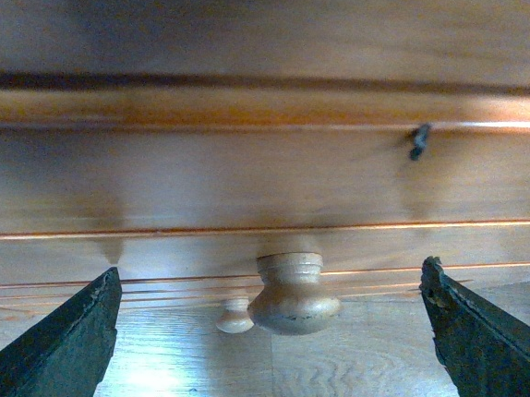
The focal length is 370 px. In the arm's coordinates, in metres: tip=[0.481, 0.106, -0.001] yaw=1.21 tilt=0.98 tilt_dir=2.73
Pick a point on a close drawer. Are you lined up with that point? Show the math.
Close drawer: pixel (217, 181)
Where the gripper would land if lowered straight down: (264, 277)
Error right in the picture ≈ -0.014 m
Error up in the picture ≈ 0.004 m
Picture right, in the arm's axes = (cos(yaw), sin(yaw)) = (cos(1.21), sin(1.21)) = (0.353, 0.936)
Picture up, in the arm's axes = (-sin(yaw), cos(yaw)) = (-0.936, 0.353)
Move = error right × picture right + error up × picture up = -0.014 × (0.353, 0.936) + 0.004 × (-0.936, 0.353) = (-0.009, -0.012) m
New position = tip + move = (0.481, 0.106) + (-0.009, -0.012) = (0.472, 0.094) m
Distance to move = √((-0.009)² + (-0.012)²) = 0.015 m
Lined up (within 0.02 m)? 0.015 < 0.02, so yes
